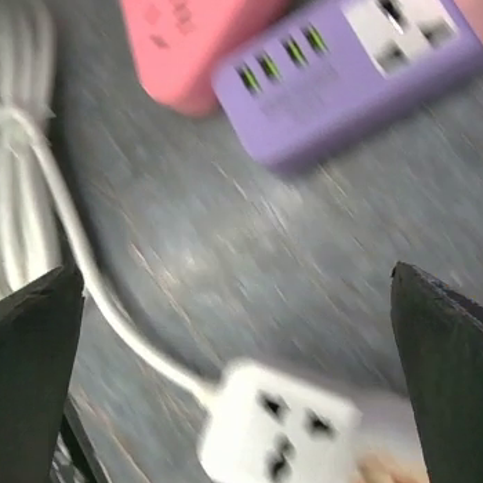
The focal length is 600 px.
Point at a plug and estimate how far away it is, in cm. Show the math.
Pixel: (363, 54)
Edge pixels: (235, 130), (454, 3)
Apparent span = sqrt((454 - 235)**2 + (130 - 3)**2) = 253 px
Actual span ~ 9.8 cm
Distance = focal length * actual span / apparent span = 600 * 9.8 / 253 = 23.2 cm
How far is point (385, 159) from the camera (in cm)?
25.9
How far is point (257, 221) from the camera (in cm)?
27.1
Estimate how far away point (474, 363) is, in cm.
9.4
